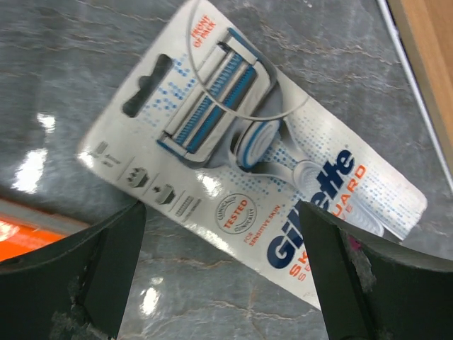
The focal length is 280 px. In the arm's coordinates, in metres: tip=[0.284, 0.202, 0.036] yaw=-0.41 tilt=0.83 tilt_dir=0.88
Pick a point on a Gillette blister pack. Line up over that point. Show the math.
Gillette blister pack: pixel (231, 177)
Going straight down, the gripper lands at: (220, 208)
Gap right in the picture ~ 0.007 m
Gap up in the picture ~ 0.017 m
Picture right, in the arm's axes = (cos(yaw), sin(yaw)) = (cos(-0.41), sin(-0.41)) = (0.917, -0.399)
Picture up, in the arm's axes = (-sin(yaw), cos(yaw)) = (0.399, 0.917)
Move = gap right * picture right + gap up * picture up = 0.007 * (0.917, -0.399) + 0.017 * (0.399, 0.917) = (0.013, 0.013) m
Goal = tip + move = (0.284, 0.202) + (0.013, 0.013) = (0.297, 0.215) m
Distance to move = sqrt(0.013**2 + 0.013**2) = 0.018 m
Already lined up (within 0.02 m)? 0.018 < 0.02, so yes
